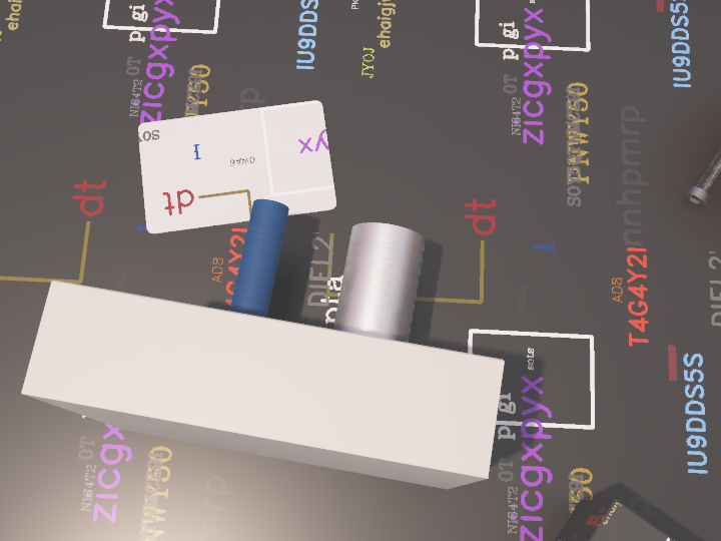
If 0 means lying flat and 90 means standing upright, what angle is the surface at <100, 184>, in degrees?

0

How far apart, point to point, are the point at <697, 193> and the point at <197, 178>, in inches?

8.8

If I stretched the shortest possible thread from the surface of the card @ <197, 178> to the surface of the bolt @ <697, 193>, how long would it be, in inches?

6.2

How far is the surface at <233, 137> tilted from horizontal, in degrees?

0

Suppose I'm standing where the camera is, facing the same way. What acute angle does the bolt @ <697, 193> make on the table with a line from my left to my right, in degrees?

55

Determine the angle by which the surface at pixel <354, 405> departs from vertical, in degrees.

90

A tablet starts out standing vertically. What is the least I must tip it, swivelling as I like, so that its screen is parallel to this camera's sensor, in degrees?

75

